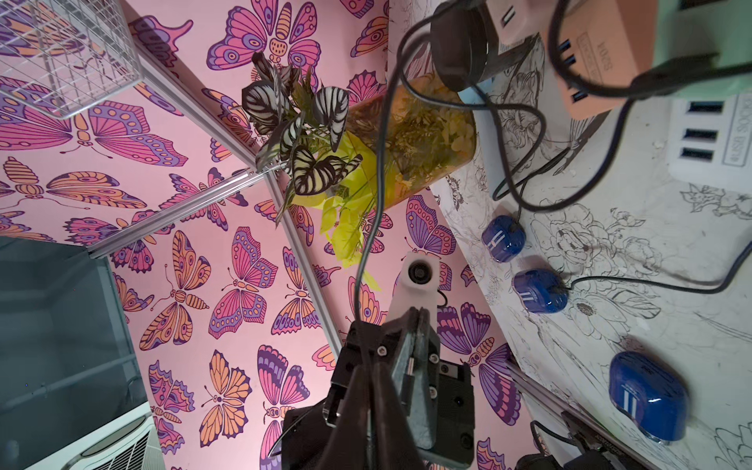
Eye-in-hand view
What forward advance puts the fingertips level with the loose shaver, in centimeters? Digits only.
8.8
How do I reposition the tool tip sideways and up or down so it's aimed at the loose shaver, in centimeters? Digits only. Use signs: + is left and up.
(-24.5, -13.8)
